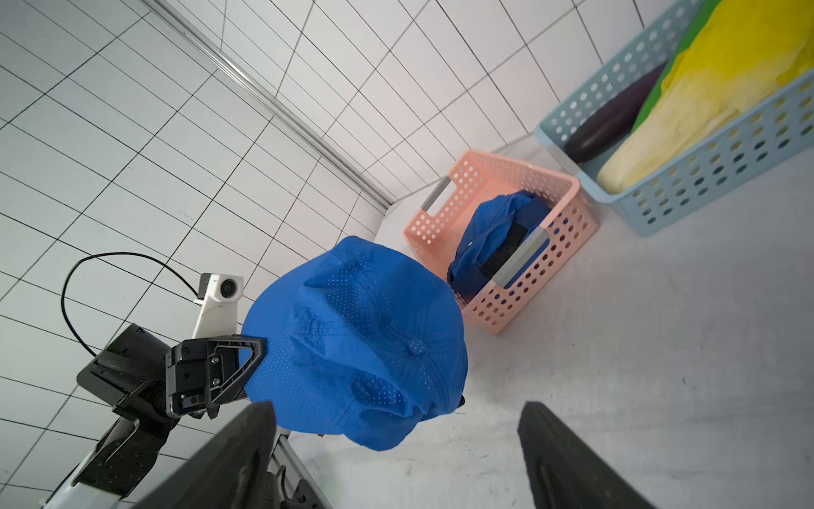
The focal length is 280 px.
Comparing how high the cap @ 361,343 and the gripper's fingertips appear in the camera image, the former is higher.
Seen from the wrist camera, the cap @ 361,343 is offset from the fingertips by 2.6 cm to the left.
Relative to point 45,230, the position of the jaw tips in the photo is lower.
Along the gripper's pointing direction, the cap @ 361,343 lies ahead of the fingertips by 9.6 cm.
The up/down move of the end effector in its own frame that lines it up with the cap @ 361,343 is 5.9 cm down.
